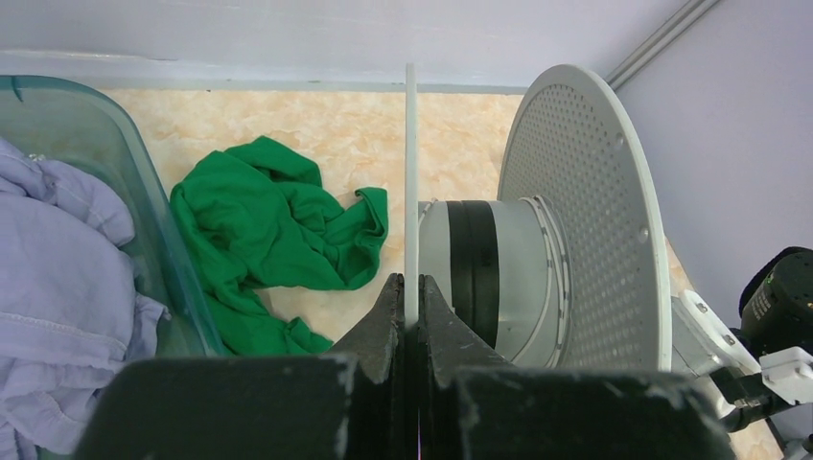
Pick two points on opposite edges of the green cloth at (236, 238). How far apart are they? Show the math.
Actual size ≈ 19.2 cm
Edge pixels: (172, 210), (349, 289)
Size in the image = √((349 - 172)² + (289 - 210)²) = 194 px
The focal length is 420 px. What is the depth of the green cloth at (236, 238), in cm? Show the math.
Depth = focal length × actual size / size in the image = 420 × 19.2 / 194 = 41.6 cm
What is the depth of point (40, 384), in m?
0.304
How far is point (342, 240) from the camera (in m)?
0.492
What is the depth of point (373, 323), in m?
0.097
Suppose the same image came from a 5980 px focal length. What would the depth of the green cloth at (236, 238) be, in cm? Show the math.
Depth = focal length × actual size / size in the image = 5980 × 19.2 / 194 = 591.8 cm
